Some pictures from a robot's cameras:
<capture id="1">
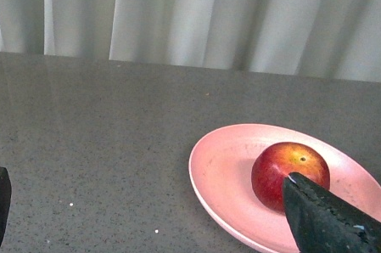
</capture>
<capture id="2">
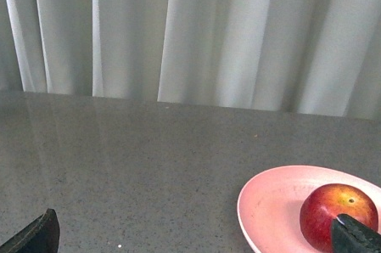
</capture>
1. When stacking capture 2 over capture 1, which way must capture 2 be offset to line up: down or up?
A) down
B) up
B
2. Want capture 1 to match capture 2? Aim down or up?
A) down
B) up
B
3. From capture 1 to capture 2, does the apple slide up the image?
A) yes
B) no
B
